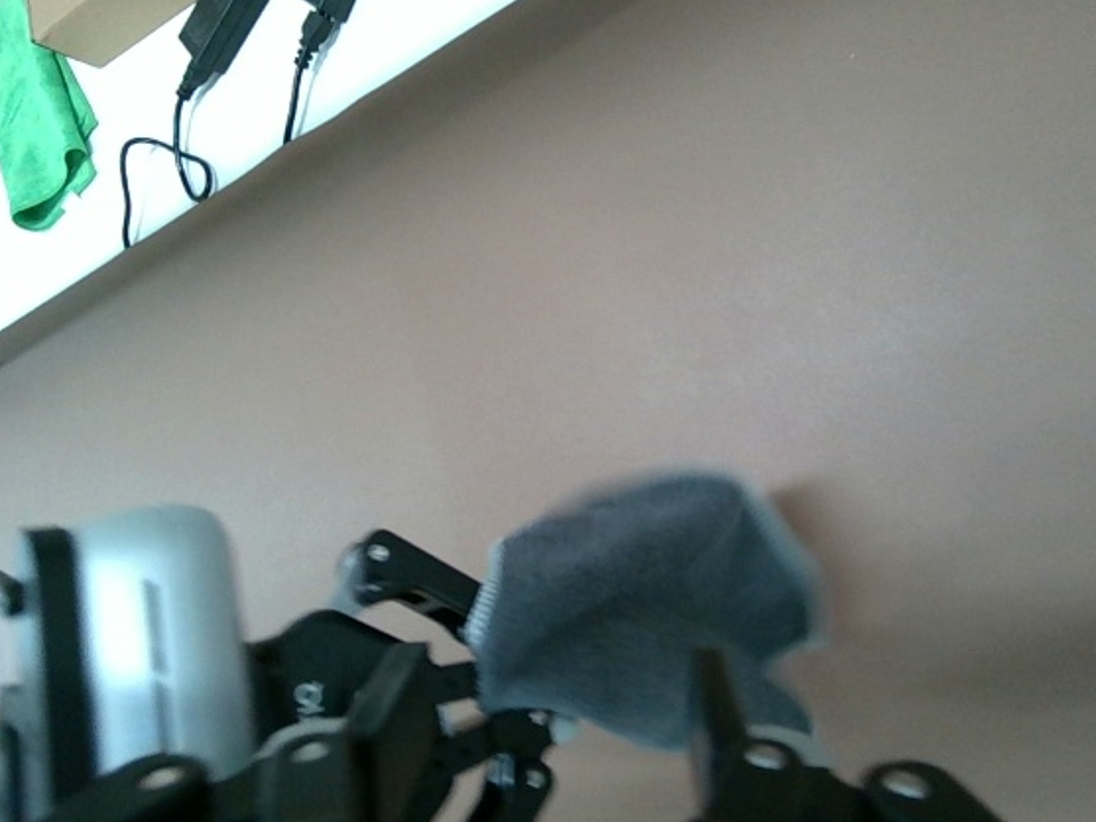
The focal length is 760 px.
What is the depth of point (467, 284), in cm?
60.2
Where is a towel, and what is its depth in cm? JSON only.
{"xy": [601, 600], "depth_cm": 20.1}
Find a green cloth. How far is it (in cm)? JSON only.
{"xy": [42, 118], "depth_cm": 85.6}
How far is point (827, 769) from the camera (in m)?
0.118
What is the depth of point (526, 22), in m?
0.582
